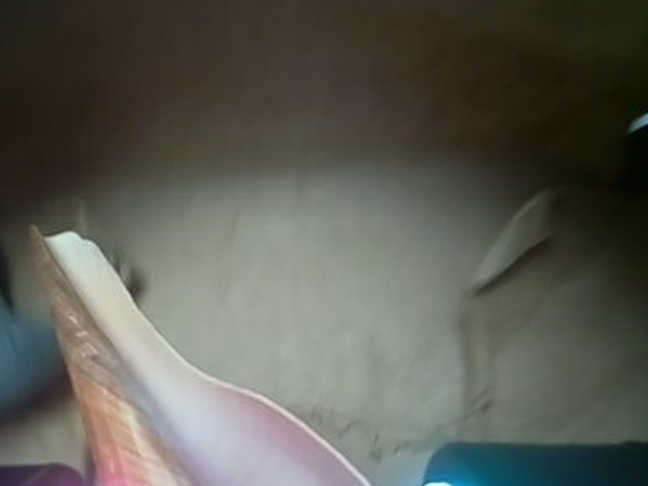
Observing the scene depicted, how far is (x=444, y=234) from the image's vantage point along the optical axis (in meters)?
0.165

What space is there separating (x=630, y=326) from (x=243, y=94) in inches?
4.94

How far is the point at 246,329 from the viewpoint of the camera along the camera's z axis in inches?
6.20

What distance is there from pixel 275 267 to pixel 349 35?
0.220 feet

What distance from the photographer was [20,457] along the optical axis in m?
0.139

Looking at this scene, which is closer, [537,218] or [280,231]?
[537,218]

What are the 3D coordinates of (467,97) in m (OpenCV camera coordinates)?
(0.039, -0.040, 0.161)

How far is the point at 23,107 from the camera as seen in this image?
0.166m

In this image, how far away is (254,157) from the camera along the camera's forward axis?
17.3cm

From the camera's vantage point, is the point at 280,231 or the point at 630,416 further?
the point at 280,231

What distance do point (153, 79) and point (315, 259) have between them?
2.92 inches

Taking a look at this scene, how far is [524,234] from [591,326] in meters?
0.032

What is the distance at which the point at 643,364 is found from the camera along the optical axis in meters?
0.145

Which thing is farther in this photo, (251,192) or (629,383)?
(251,192)

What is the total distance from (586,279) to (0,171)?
18.3 cm

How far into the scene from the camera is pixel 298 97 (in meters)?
0.167

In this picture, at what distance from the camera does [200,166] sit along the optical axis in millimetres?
174

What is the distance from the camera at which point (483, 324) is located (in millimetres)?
145

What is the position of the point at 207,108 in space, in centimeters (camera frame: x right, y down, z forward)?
(-3.6, -4.2, 17.0)

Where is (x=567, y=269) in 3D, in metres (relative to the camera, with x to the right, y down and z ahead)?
(0.065, 0.007, 0.153)
